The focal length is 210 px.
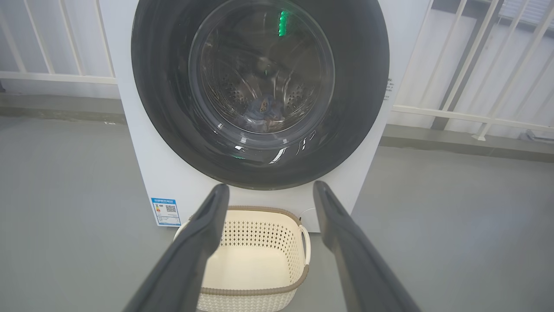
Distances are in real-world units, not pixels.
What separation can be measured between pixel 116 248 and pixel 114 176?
33.9 centimetres

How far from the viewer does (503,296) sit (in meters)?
0.525

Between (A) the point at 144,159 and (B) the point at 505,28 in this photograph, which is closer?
(A) the point at 144,159

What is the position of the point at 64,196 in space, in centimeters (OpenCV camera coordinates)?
(-71.5, 14.9, 68.0)

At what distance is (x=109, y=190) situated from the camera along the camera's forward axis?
28.76 inches

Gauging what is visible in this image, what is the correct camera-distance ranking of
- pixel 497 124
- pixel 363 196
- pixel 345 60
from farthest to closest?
1. pixel 497 124
2. pixel 363 196
3. pixel 345 60

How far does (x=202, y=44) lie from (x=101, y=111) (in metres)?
1.044

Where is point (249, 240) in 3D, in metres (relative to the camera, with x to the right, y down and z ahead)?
(-0.076, 0.250, 0.598)

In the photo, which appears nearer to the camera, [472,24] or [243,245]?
[243,245]

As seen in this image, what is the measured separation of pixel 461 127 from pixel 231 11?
5.842ft

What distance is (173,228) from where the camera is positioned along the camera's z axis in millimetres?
636

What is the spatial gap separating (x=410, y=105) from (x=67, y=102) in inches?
81.79

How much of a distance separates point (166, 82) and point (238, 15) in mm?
182

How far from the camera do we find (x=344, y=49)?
0.374 meters

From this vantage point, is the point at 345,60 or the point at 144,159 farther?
the point at 144,159

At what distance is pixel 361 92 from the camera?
0.397 metres

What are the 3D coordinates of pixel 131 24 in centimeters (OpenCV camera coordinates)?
(-25.7, -22.8, 36.0)

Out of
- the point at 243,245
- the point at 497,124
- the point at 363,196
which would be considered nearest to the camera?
the point at 243,245

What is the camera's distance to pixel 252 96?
1.589 ft

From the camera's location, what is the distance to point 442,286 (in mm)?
545

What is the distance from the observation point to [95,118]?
3.595 ft

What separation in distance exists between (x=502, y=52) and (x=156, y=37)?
1800 mm

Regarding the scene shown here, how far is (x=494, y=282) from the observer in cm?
56.2
